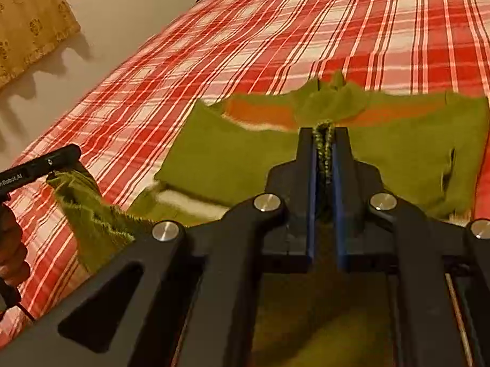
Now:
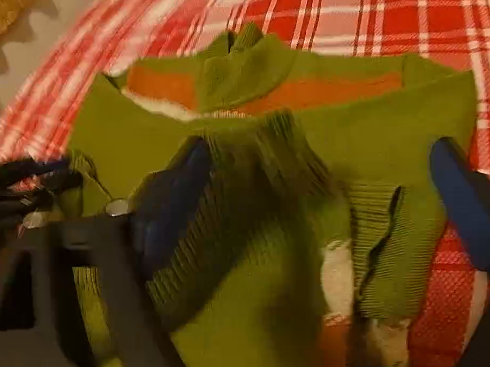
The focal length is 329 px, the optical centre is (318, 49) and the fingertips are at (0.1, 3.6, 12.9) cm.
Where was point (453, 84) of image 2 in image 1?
[476, 102]
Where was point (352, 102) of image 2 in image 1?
[414, 118]
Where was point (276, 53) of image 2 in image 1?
[358, 92]
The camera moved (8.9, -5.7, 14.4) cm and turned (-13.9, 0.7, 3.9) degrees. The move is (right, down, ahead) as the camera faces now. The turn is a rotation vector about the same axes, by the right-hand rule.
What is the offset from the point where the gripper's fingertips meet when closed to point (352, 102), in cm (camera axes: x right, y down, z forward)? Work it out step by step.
Match in image 1: (414, 118)
Lens distortion: small
Corrected for the turn = (414, 118) rotated by (13.9, -0.7, -3.9) degrees = (410, 31)
Parallax in y = 31 − 102 = -71 px
Pixels from centre = 31 − 49 = -18 px
Depth = (focal length × move down − pixels from centre × move ahead) / parallax = (329 × (-5.7) − (-18) × 14.4) / (-71) = (-1875.3 − (-259.2)) / (-71) = -1616.1 / (-71) = 22.8 cm
Right of the camera = (x − centre x) × depth / focal length = (352 − 318) × 22.8 / 329 = 2.4 cm
Down from the camera = (y − centre y) × depth / focal length = (102 − 49) × 22.8 / 329 = 3.7 cm
Offset = (right, down, depth) − fingertips = (2.4, 3.7, 22.8) − (0.1, 3.6, 12.9) = (2.3, 0.1, 9.9) cm
Is that point where the fingertips would close? no
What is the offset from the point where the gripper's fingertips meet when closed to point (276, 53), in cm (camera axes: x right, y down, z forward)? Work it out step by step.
Match in image 1: (358, 92)
Lens distortion: small
Corrected for the turn = (358, 92) rotated by (13.9, -0.7, -3.9) degrees = (354, 9)
Parallax in x = 354 − 276 = 78 px
Pixels from centre = 354 − 318 = 36 px
Depth = (focal length × move right − pixels from centre × move ahead) / parallax = (329 × 8.9 − 36 × 14.4) / 78 = (2928.1 − 518.4) / 78 = 2409.7 / 78 = 30.9 cm
Right of the camera = (x − centre x) × depth / focal length = (276 − 318) × 30.9 / 329 = -3.9 cm
Down from the camera = (y − centre y) × depth / focal length = (53 − 49) × 30.9 / 329 = 0.4 cm
Offset = (right, down, depth) − fingertips = (-3.9, 0.4, 30.9) − (0.1, 3.6, 12.9) = (-4.0, -3.2, 18.0) cm
Is that point where the fingertips would close? no
